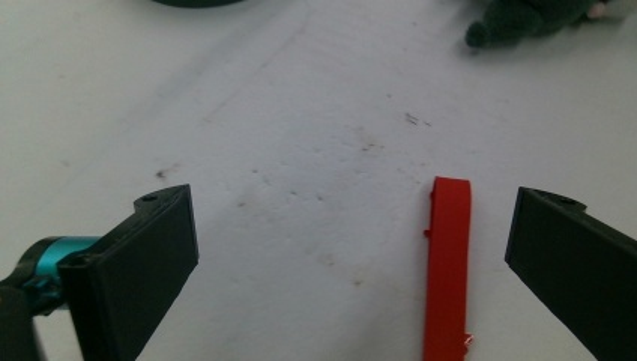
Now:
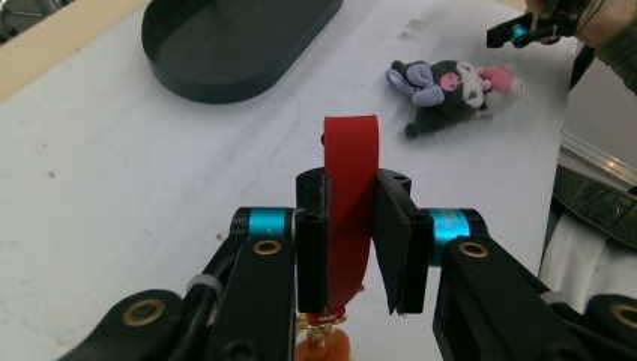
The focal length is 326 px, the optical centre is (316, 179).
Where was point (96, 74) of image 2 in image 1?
out of view
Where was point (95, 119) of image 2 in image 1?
[39, 24]
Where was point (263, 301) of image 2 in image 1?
on the gripper
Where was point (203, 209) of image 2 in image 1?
[147, 136]
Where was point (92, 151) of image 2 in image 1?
[24, 60]
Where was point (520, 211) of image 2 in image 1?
out of view
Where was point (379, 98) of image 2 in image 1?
[428, 1]
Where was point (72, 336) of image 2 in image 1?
out of view
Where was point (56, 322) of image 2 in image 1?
out of view
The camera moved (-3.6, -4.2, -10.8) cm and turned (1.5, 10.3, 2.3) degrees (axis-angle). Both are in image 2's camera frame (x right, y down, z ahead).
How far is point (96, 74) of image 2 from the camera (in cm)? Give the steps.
Match in image 1: out of view, so can't triangulate
Depth by eye ~ 32.9 cm
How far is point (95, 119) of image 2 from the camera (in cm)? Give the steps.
Match in image 1: (39, 24)
Lens distortion: small
Without the rotation = (39, 24) rotated by (-1.5, -10.3, -2.3) degrees = (-84, 19)
Shift in x = -84 - 95 = -179 px
Pixels from centre = -84 - 316 = -400 px
Depth = (focal length * move right - pixels from centre * move ahead) / shift = (326 * (-3.6) - (-400) * (-10.8)) / (-179) = (-1173.6 - 4320) / (-179) = -5493.6 / (-179) = 30.7 cm
